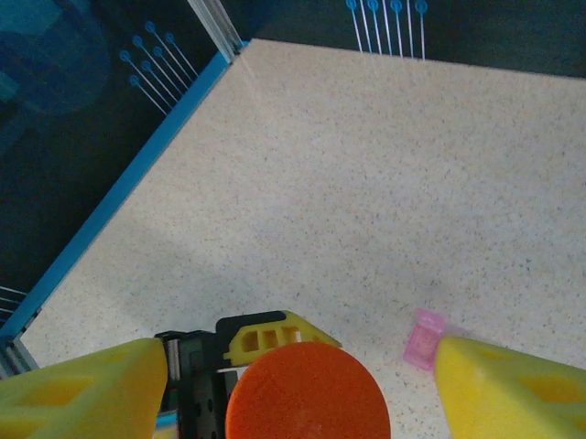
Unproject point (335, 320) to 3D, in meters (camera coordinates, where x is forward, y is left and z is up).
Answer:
(0.416, -0.048, -0.113)

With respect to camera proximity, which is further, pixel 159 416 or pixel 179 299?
pixel 179 299

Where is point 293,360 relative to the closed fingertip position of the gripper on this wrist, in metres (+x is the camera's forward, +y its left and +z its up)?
(0.020, 0.002, -0.009)

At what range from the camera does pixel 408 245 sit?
425 mm

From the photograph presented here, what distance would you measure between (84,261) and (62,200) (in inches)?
4.70

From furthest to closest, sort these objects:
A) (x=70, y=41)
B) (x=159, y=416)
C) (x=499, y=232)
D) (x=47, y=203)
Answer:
1. (x=47, y=203)
2. (x=70, y=41)
3. (x=499, y=232)
4. (x=159, y=416)

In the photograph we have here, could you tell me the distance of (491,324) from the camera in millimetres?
357

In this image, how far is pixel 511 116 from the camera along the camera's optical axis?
453 millimetres

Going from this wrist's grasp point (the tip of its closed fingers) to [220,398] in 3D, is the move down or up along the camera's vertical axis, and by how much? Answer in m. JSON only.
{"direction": "down", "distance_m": 0.064}

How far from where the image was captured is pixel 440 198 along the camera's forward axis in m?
0.44

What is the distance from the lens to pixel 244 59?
0.72 meters

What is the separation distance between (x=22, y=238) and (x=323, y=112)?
0.55 metres

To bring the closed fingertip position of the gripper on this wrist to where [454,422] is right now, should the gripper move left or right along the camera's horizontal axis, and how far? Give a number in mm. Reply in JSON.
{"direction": "right", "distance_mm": 36}

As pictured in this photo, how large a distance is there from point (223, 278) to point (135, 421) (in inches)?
16.78

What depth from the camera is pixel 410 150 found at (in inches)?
19.03

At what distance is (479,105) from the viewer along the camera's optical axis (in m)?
0.48

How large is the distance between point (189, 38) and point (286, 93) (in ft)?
0.87

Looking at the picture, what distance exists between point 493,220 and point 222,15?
2.116ft

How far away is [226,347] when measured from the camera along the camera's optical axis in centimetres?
19.1

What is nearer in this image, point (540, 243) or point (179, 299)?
point (540, 243)

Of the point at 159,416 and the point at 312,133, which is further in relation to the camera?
the point at 312,133

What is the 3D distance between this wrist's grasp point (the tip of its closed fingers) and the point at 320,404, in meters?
0.03

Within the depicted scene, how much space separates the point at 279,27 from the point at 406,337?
23.20 inches

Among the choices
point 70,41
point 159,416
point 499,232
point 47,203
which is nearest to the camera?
point 159,416

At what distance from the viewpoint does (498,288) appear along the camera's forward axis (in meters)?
0.37

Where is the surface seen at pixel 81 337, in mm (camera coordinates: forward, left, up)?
(542, 324, -174)

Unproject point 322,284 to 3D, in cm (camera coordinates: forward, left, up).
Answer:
(44.1, -3.5, -7.6)
